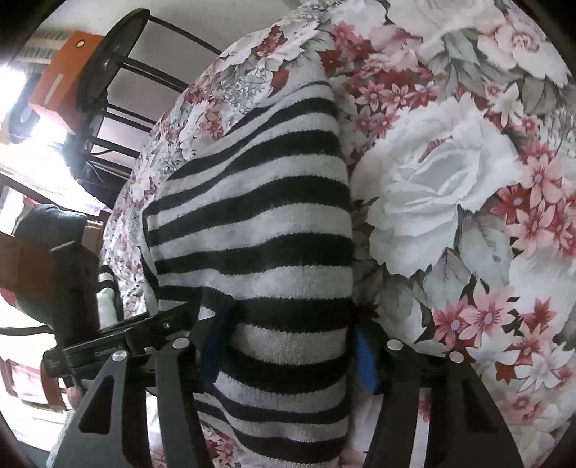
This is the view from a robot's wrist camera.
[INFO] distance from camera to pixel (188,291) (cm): 15.6
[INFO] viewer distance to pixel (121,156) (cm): 81.5
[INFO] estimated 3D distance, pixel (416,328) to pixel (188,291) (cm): 15.4
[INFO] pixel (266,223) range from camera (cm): 10.5
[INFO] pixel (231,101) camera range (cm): 20.4
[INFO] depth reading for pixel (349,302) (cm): 9.5
